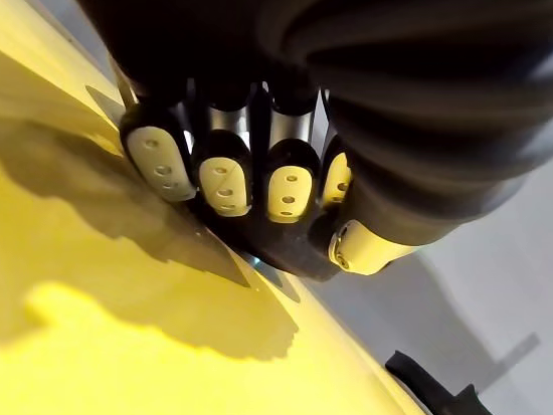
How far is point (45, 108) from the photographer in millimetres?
79

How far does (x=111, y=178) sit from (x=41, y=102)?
0.027 m

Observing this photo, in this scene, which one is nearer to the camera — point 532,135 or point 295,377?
point 532,135

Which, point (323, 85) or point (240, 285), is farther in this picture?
point (240, 285)

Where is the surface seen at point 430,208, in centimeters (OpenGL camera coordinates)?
(3.8, 0.0, -7.2)

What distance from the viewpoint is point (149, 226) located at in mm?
93

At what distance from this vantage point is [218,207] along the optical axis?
115 millimetres

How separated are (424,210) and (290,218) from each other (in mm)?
49

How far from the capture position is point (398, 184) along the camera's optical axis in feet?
0.222

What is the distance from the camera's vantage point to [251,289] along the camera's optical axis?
0.380 ft

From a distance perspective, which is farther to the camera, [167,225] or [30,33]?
[30,33]

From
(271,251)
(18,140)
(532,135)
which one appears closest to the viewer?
(532,135)

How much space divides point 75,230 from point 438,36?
77 mm

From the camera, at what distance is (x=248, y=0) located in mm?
62

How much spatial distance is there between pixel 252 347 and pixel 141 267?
3.5 cm

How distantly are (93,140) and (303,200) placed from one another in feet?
0.196

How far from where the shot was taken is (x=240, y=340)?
0.081m

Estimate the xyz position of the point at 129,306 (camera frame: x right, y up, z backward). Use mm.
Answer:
(-28, -19, -59)

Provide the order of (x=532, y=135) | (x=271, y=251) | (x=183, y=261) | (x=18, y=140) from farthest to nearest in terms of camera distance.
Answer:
(x=271, y=251) → (x=183, y=261) → (x=18, y=140) → (x=532, y=135)

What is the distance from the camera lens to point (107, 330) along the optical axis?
0.049m

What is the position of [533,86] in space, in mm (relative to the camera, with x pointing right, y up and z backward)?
(41, 19, -47)

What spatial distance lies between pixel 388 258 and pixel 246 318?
49 millimetres

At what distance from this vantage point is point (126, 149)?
8.1 centimetres
